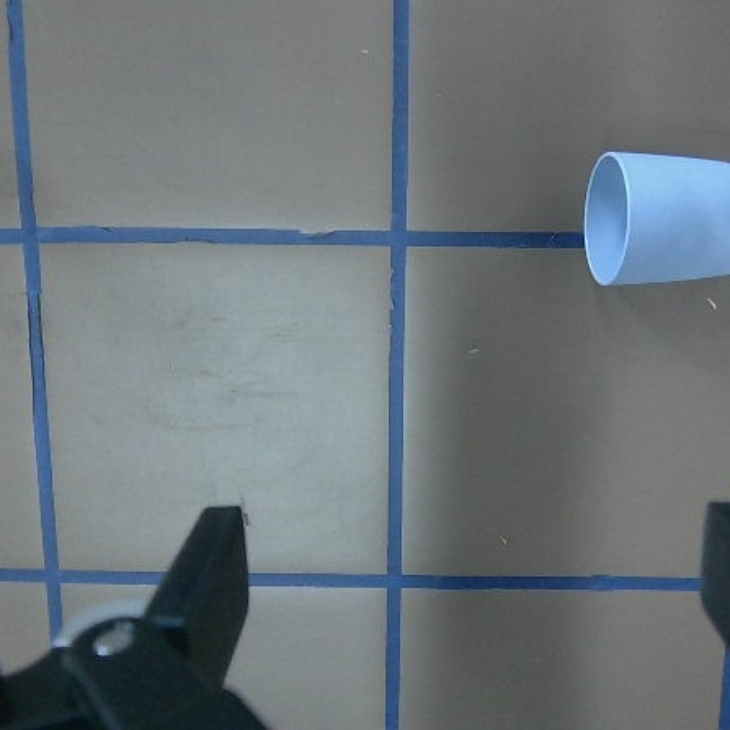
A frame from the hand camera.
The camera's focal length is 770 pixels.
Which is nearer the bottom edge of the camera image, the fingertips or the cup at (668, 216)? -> the fingertips
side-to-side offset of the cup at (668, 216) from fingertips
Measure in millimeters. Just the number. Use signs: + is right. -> +118
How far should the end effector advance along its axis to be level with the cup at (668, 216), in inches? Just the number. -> 10.7
